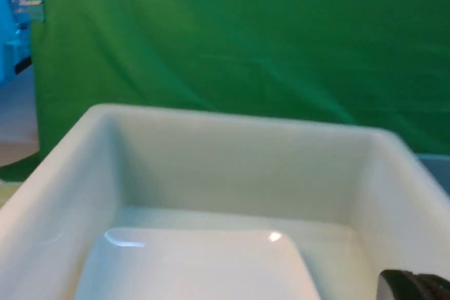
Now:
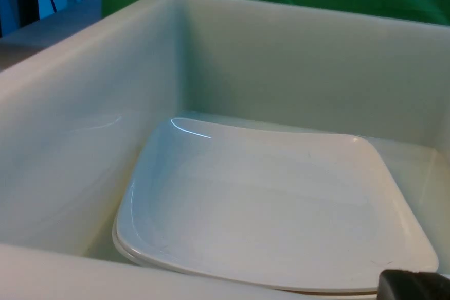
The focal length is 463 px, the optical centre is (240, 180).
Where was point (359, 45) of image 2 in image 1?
[273, 147]
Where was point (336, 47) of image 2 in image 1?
[253, 149]
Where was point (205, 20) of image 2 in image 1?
[136, 130]
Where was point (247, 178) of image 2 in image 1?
[176, 282]
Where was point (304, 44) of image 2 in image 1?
[226, 148]
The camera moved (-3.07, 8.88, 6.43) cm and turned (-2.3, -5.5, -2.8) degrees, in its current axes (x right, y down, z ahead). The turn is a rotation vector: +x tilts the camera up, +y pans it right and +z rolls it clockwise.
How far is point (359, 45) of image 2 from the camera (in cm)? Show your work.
In image 1: (273, 147)
Lens distortion: small
Without the rotation = (273, 147) rotated by (2.3, 5.5, 2.8) degrees = (320, 131)
Disparity in y = 131 - 45 = 86 px
Pixels from centre = 131 - 180 = -49 px
Depth = (focal length · move down - pixels from centre · move ahead) / disparity = (463 · 8.88 - (-49) · 6.43) / 86 = (4111.44 - (-315.07)) / 86 = 4426.51 / 86 = 51.5 cm
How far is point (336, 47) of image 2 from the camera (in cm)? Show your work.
In image 1: (253, 149)
Lens distortion: small
Without the rotation = (253, 149) rotated by (2.3, 5.5, 2.8) degrees = (300, 132)
Disparity in y = 132 - 47 = 85 px
Pixels from centre = 132 - 180 = -48 px
Depth = (focal length · move down - pixels from centre · move ahead) / disparity = (463 · 8.88 - (-48) · 6.43) / 85 = (4111.44 - (-308.64)) / 85 = 4420.08 / 85 = 52.0 cm
